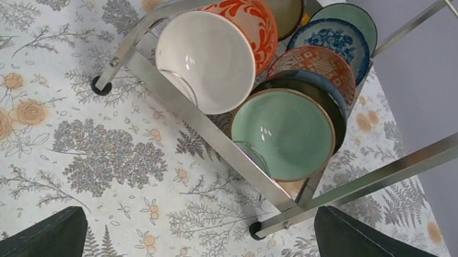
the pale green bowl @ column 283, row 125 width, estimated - 11.6 centimetres.
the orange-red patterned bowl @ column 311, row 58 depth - 47.9 centimetres.
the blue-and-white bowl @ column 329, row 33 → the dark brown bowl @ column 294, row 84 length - 16.6 centimetres.
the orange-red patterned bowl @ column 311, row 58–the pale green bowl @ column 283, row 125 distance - 9.1 centimetres.
